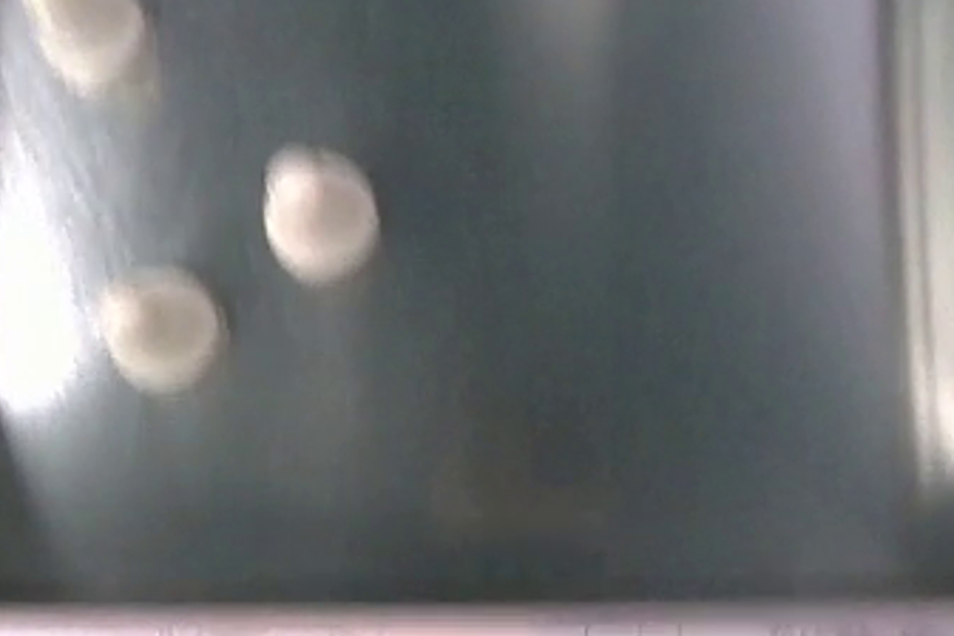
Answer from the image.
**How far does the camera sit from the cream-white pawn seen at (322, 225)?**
Roughly 6.9 inches.

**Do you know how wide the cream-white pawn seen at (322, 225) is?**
Close to 0.6 inches.

